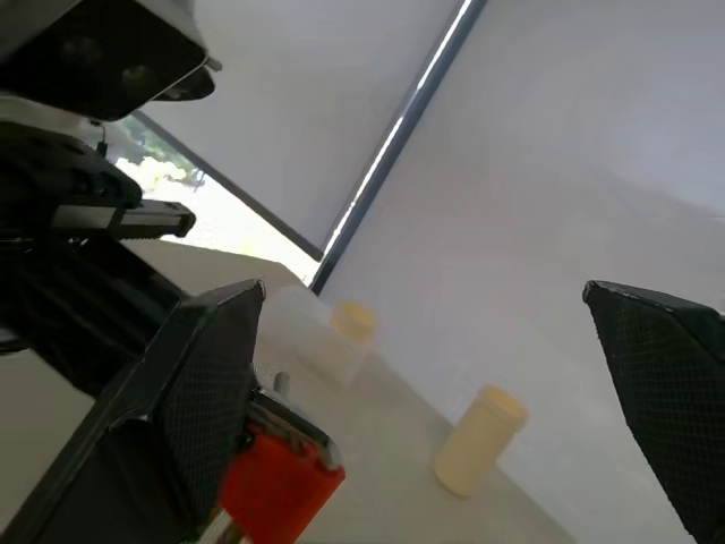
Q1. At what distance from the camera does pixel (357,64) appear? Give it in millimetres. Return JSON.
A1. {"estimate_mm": 913}

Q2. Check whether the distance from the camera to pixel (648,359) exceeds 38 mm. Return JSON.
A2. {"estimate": true}

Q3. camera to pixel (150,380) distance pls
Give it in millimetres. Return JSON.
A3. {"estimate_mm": 63}

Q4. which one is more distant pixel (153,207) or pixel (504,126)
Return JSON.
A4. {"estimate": "pixel (504,126)"}

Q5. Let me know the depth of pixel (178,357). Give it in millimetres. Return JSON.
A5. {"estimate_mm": 66}

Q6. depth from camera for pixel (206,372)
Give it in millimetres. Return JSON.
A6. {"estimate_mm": 71}

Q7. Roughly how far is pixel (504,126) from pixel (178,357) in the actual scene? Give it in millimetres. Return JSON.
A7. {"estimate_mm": 878}

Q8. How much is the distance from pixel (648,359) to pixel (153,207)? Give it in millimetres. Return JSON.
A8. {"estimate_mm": 149}

